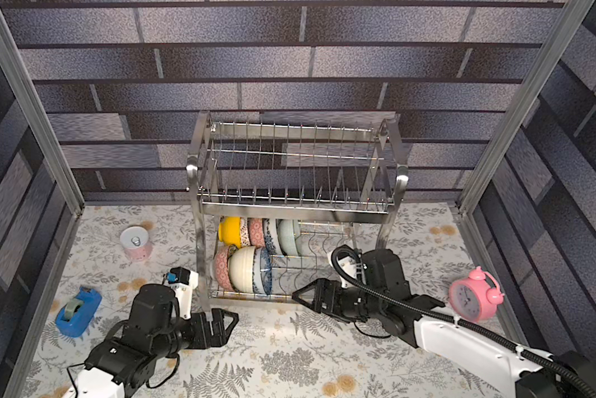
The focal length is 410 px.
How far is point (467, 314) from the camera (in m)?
0.98
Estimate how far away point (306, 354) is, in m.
0.94
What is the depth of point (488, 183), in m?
1.18
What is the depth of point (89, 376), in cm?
55.0
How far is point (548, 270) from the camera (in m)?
0.93
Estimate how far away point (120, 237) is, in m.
1.08
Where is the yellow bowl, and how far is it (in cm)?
(229, 228), 102.4 cm
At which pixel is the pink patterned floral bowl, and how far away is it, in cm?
(221, 258), 94.3 cm
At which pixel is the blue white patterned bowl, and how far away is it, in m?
(275, 232), 0.999 m
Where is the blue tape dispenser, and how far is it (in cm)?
(81, 311), 96.1 cm
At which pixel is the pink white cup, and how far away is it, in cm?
(134, 239), 107.7 cm
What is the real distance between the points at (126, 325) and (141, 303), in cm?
4.5
